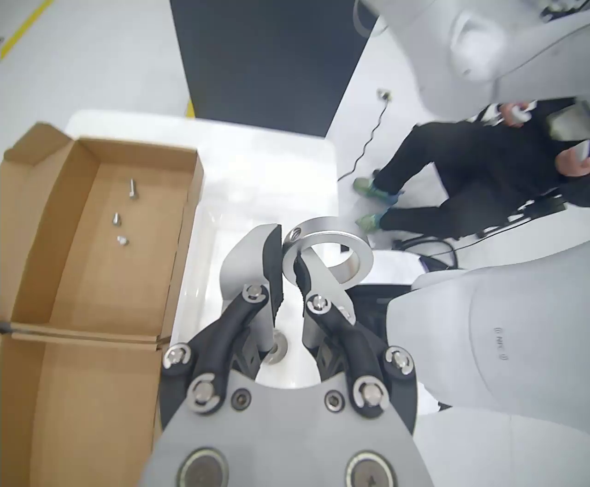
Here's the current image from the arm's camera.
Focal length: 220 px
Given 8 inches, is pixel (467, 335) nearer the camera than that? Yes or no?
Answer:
no
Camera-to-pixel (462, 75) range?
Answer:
10.5 inches
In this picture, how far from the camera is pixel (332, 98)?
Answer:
40.6 inches
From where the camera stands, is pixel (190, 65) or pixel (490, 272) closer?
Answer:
pixel (490, 272)
